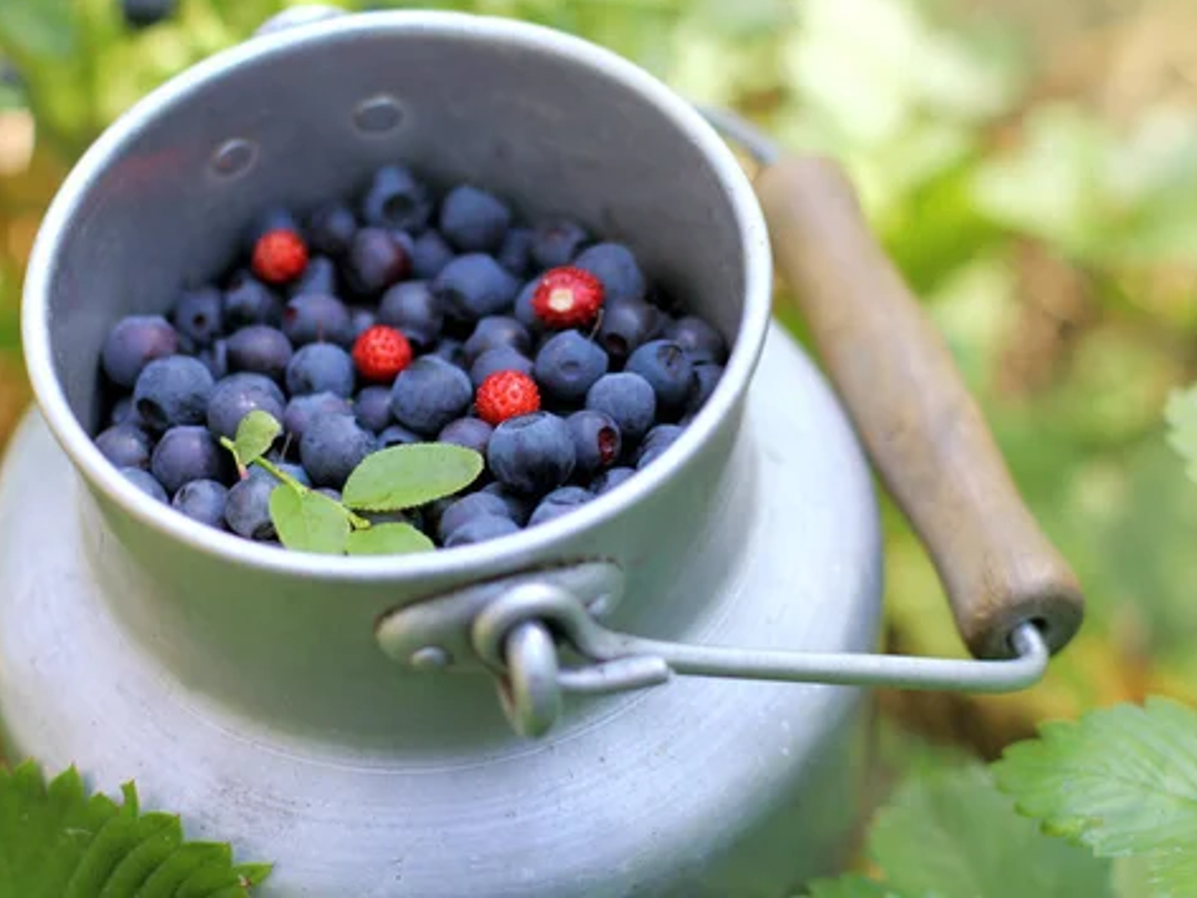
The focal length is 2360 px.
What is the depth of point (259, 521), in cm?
31.0
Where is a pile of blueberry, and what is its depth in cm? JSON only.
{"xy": [412, 358], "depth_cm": 35.2}
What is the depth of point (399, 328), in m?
0.356
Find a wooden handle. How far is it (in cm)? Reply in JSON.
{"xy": [914, 412], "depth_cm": 35.7}
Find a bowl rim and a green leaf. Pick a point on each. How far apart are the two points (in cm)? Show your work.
Bowl rim: at (437, 559), depth ≈ 28.0 cm
Green leaf: at (412, 475), depth ≈ 30.5 cm
Offset across the image ≈ 1.0 cm
Depth offset = 30.5 - 28.0 = 2.5 cm
Distance = √(offset across the image² + depth offset²) = √(1.0² + 2.5²) = 2.7 cm
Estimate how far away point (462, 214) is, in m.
0.367
